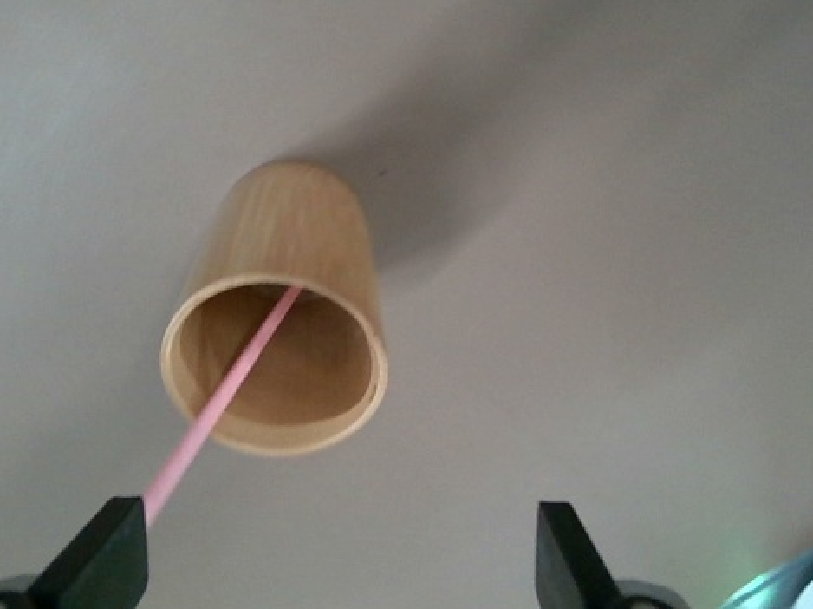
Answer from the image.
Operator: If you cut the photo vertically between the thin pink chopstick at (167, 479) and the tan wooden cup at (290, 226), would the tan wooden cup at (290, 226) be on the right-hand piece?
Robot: yes
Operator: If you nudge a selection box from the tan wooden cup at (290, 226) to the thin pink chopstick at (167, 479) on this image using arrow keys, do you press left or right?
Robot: left
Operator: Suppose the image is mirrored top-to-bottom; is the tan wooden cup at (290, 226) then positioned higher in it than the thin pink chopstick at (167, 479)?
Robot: no
